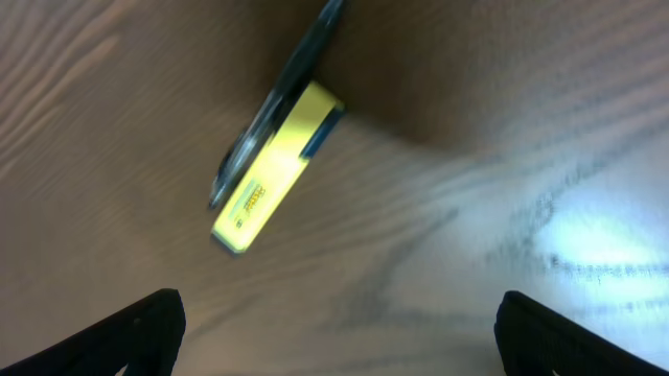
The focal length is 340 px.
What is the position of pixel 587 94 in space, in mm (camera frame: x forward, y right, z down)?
(139, 104, -39)

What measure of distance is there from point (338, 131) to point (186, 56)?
99 mm

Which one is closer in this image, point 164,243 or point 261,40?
point 261,40

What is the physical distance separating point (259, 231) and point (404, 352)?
116mm

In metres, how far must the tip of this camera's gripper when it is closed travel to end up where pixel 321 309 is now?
0.131

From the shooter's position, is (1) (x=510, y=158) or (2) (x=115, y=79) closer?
(1) (x=510, y=158)

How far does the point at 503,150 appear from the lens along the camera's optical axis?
15.6 cm

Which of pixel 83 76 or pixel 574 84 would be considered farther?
pixel 83 76

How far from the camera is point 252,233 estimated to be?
0.662ft

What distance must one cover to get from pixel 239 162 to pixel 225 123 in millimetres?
24

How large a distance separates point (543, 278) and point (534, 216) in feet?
0.109

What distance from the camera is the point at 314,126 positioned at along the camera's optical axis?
165 mm

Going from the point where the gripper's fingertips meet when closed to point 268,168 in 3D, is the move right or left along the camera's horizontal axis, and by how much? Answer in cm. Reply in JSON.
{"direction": "left", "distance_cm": 3.6}

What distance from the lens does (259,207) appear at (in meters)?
0.191

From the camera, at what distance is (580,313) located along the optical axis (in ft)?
0.548

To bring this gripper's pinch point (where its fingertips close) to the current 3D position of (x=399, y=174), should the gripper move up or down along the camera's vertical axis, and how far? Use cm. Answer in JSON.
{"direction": "up", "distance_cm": 4.1}

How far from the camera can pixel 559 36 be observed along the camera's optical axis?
0.136m

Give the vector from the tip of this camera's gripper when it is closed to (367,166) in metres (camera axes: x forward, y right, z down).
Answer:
(0.083, 0.017, -0.045)

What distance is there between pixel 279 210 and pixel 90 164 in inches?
6.02

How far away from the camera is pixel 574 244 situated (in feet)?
0.519

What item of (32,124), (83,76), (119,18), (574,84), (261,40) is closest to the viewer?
(574,84)

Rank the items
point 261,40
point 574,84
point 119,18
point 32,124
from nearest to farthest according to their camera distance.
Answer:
point 574,84 → point 261,40 → point 119,18 → point 32,124

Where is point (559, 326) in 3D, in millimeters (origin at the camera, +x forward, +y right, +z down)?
(71, 47, 29)

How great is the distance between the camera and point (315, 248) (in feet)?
0.672

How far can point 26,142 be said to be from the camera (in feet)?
0.850

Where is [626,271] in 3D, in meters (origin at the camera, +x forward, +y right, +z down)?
(0.154, 0.133, 0.038)

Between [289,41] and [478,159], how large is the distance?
110mm
